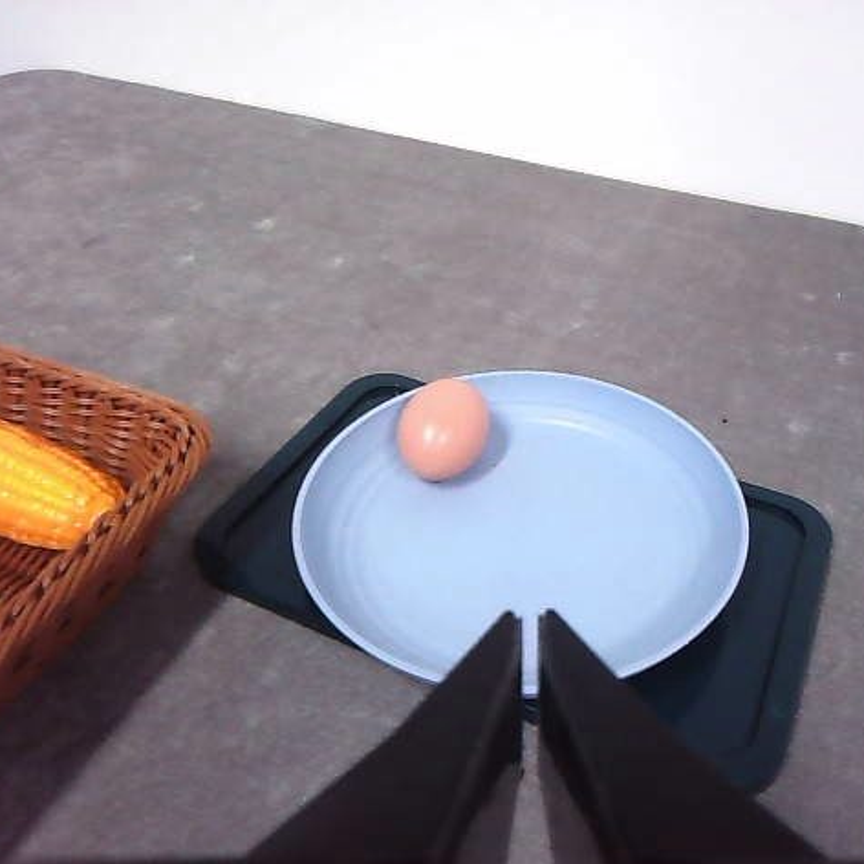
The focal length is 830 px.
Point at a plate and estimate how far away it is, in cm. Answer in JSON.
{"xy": [597, 511], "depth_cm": 39.8}
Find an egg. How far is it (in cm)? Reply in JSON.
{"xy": [443, 425], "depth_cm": 39.2}
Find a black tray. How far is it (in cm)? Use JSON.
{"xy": [727, 687], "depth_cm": 33.4}
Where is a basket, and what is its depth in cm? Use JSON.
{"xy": [4, 636], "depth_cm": 27.0}
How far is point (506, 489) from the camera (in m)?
0.409
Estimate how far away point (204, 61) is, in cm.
81.4
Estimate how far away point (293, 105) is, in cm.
80.8
